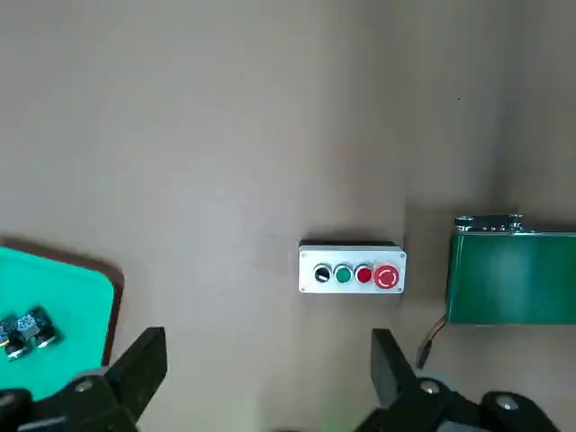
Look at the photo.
The control box seen at 352,269 appears at a camera distance of 55.6 cm.
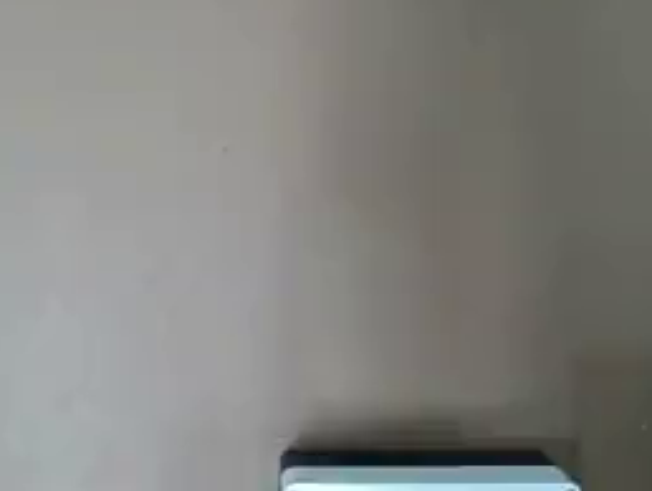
The spot at pixel 471,325 appears at a camera distance of 61.6 cm.
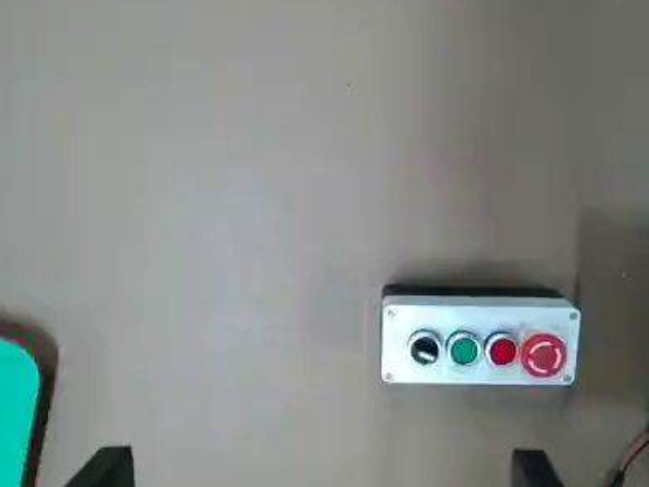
The box seen at 479,337 appears at a camera distance of 54.5 cm.
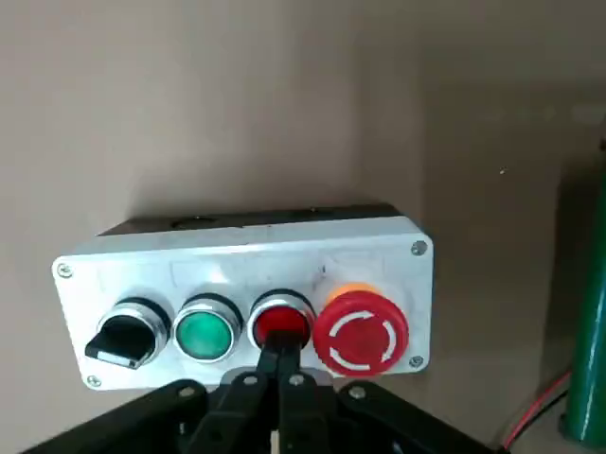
The spot at pixel 131,164 appears at a camera distance of 21.4 cm.
